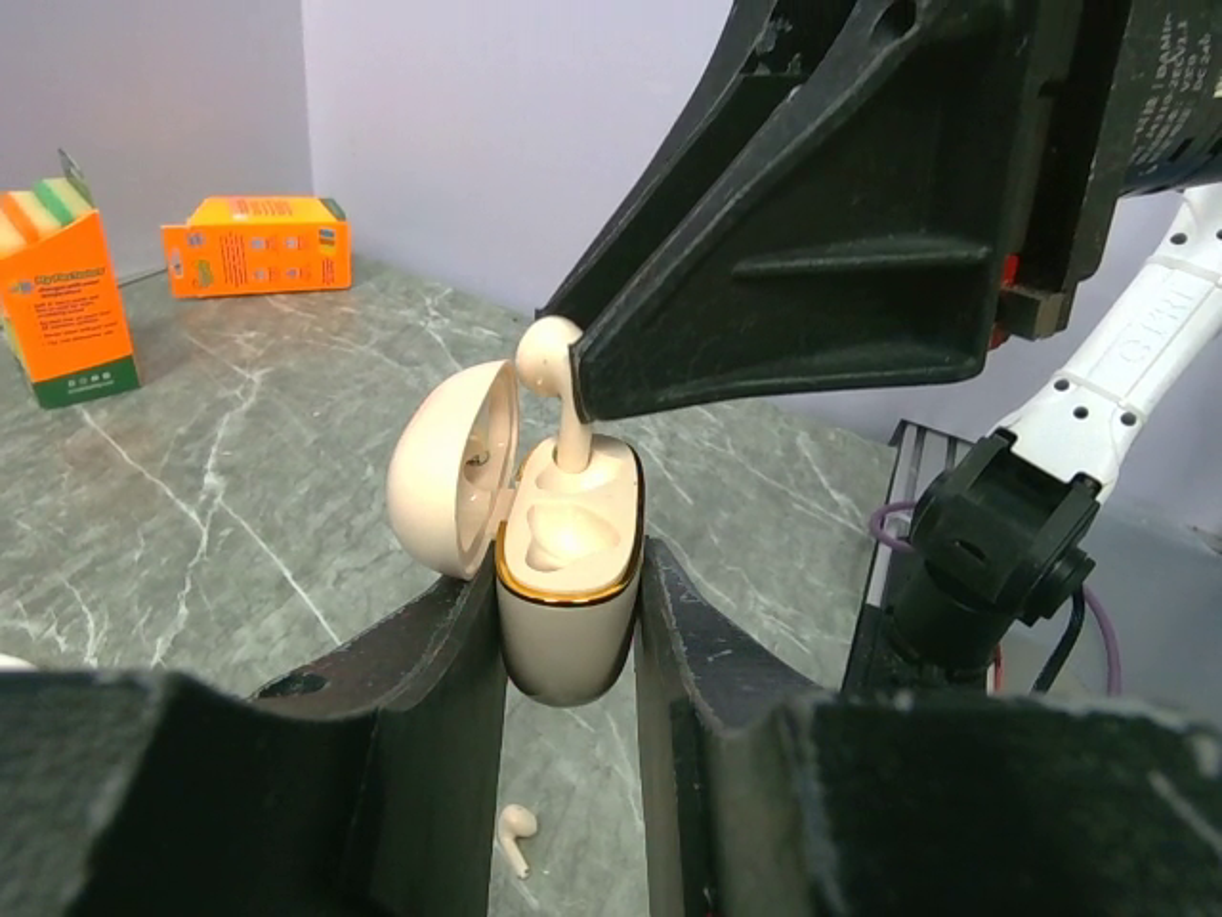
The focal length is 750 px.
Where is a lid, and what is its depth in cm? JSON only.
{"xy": [451, 463], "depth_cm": 10.7}
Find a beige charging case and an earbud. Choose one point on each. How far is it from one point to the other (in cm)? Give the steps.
Beige charging case: pixel (566, 530), depth ≈ 12.2 cm
Earbud: pixel (516, 822), depth ≈ 34.7 cm
Offset in the image plane ≈ 16.1 cm
Depth offset = 34.7 - 12.2 = 22.5 cm
Total distance = sqrt(offset in the image plane^2 + depth offset^2) = sqrt(16.1^2 + 22.5^2) = 27.7 cm
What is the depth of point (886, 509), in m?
0.599
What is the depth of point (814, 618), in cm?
49.9
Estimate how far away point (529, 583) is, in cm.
10.8
